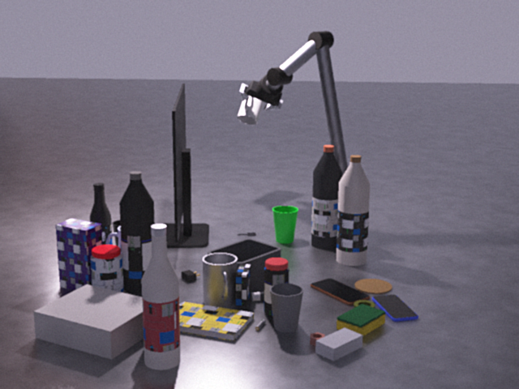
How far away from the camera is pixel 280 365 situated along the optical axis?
62.96 inches

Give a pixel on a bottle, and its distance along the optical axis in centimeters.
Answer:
[160,306], 153.8 centimeters

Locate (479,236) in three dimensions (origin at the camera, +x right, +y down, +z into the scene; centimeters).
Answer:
(70.6, 13.4, 243.4)

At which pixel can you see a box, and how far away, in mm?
(76,251), 1945 mm

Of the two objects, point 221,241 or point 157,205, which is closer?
point 221,241

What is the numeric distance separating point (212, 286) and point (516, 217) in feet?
4.178

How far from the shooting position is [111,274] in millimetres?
1914

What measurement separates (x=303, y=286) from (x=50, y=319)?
67.3cm

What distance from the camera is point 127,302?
1.744m

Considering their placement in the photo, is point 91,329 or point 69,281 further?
point 69,281

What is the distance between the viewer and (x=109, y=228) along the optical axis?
214.6 centimetres

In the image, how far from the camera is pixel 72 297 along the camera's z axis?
177.4cm

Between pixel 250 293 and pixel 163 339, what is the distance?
429mm

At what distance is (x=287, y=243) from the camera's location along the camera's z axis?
92.60 inches

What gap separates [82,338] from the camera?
164.3 cm

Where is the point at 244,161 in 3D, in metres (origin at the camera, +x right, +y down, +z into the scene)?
(-0.068, -0.149, 3.438)

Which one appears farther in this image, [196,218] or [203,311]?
[196,218]

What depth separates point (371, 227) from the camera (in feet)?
8.255

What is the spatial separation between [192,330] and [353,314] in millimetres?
377
